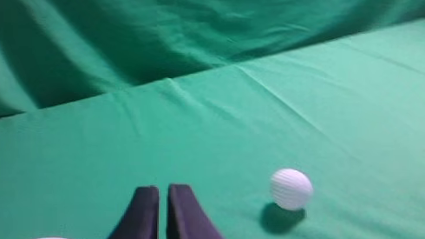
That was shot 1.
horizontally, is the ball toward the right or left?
Right.
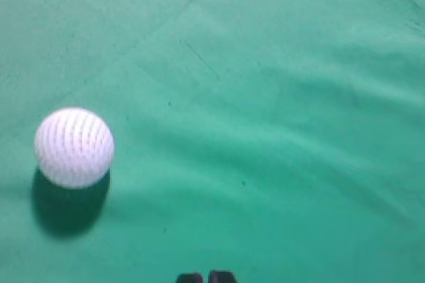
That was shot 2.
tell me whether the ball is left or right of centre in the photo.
Left.
